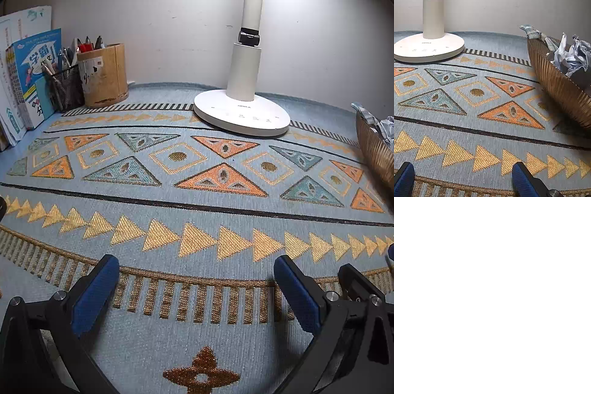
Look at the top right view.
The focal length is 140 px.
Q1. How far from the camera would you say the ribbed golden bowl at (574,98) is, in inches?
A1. about 5.3 in

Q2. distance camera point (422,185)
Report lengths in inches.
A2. about 3.6 in

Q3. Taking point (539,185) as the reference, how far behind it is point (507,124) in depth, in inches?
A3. about 3.5 in

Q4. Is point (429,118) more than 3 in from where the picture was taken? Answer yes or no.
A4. yes

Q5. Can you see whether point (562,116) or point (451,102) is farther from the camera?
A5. point (562,116)

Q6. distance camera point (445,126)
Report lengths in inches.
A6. about 5.6 in

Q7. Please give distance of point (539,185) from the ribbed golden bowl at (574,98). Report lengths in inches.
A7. about 3.9 in

